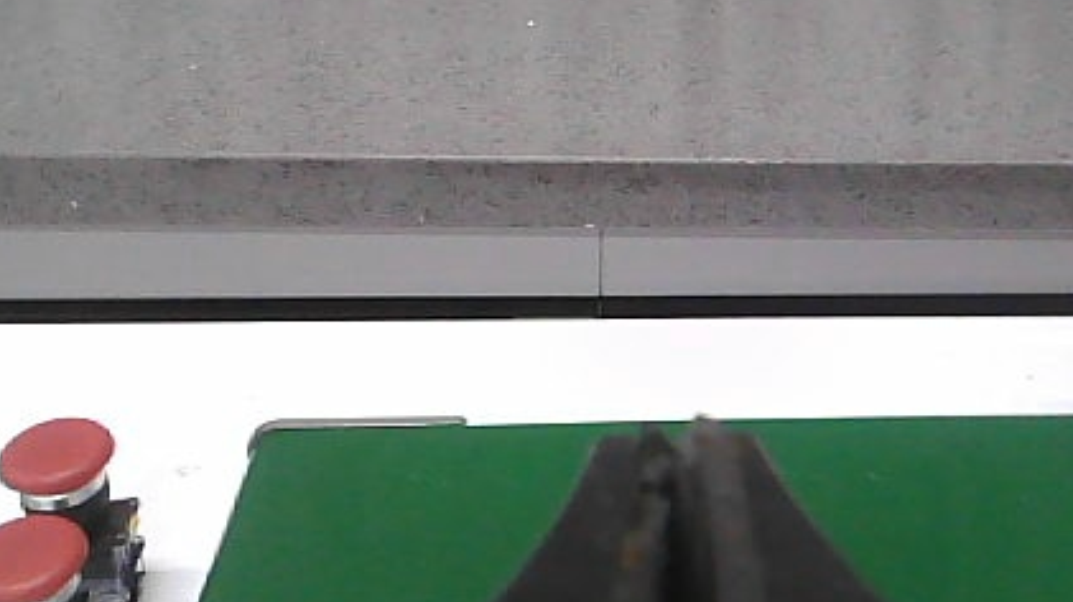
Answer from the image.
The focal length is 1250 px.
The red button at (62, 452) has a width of 0.037 m.
